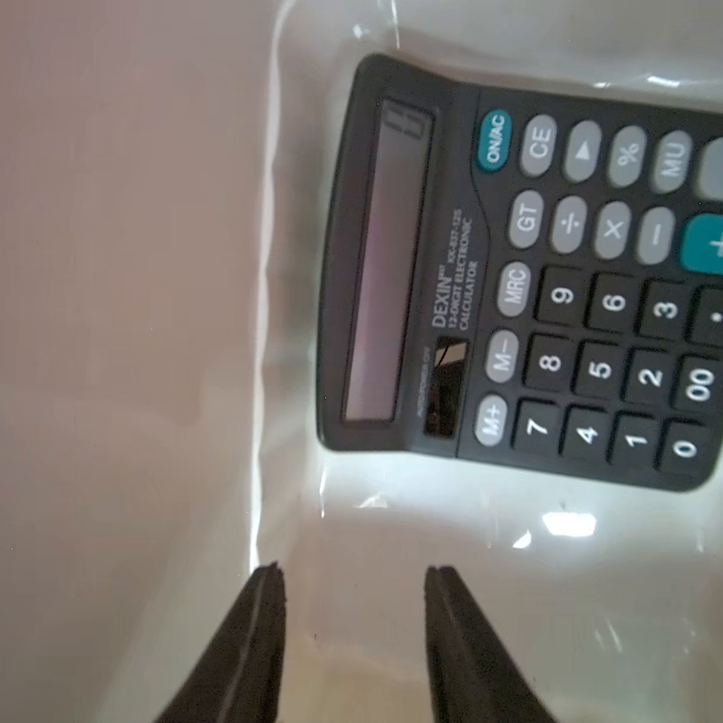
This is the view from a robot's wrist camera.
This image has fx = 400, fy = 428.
Along the gripper's pointing direction, the black calculator at (555, 275) lies ahead of the fingertips by 7.1 cm.
Seen from the wrist camera, the black calculator at (555, 275) is offset from the fingertips by 6.4 cm to the right.
